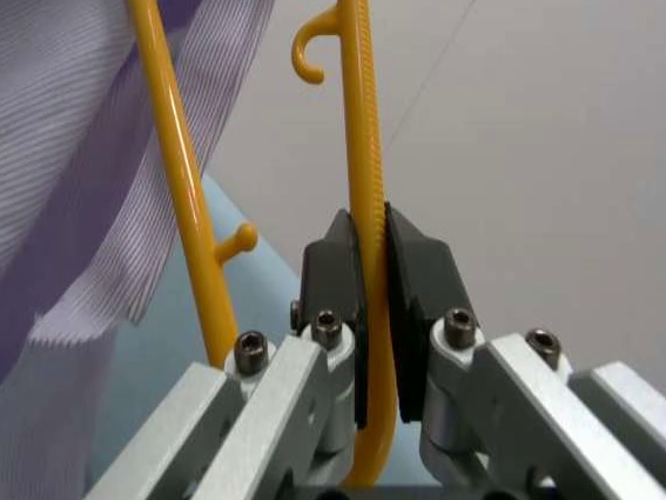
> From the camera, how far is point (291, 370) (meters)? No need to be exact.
Around 0.07 m.
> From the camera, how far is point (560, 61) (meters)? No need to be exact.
Around 0.62 m.
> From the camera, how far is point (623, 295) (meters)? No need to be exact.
Around 0.55 m.
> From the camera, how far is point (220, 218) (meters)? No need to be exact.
Around 0.67 m.
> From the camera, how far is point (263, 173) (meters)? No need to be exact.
Around 0.73 m.
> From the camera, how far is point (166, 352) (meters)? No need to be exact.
Around 0.62 m.
